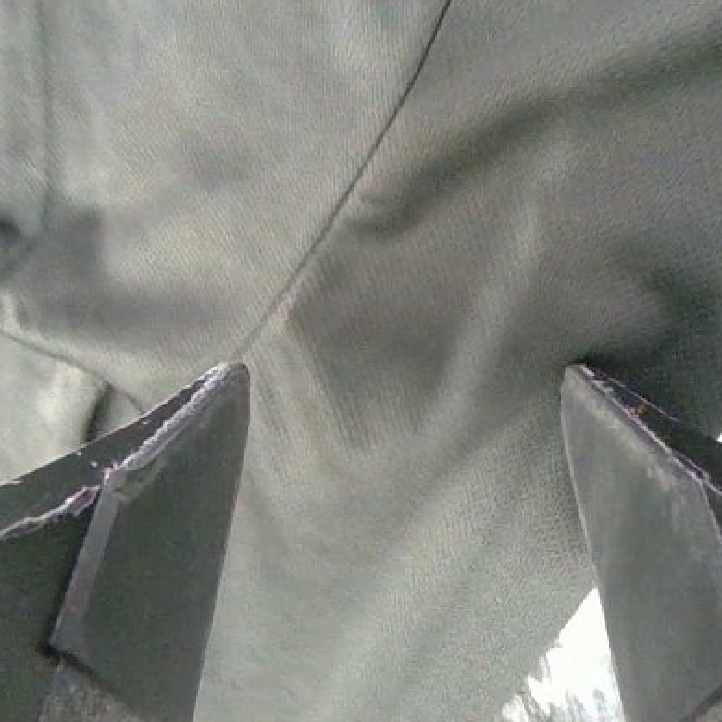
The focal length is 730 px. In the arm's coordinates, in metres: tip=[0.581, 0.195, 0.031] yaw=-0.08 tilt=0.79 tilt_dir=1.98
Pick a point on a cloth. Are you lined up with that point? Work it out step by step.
Cloth: pixel (408, 124)
Spot straight below the gripper: (439, 357)
Offset right in the image ≈ -0.005 m
Offset up in the image ≈ 0.052 m
Image right, in the arm's axes = (cos(yaw), sin(yaw)) = (cos(-0.08), sin(-0.08)) = (0.997, -0.080)
Image up, in the arm's axes = (-sin(yaw), cos(yaw)) = (0.080, 0.997)
Move = offset right × image right + offset up × image up = -0.005 × (0.997, -0.080) + 0.052 × (0.080, 0.997) = (-0.001, 0.052) m
Target = tip + move = (0.581, 0.195) + (-0.001, 0.052) = (0.580, 0.247) m
Length of the move = √((-0.001)² + 0.052²) = 0.052 m
Lined up (within 0.02 m)? 0.052 ≥ 0.02, so no
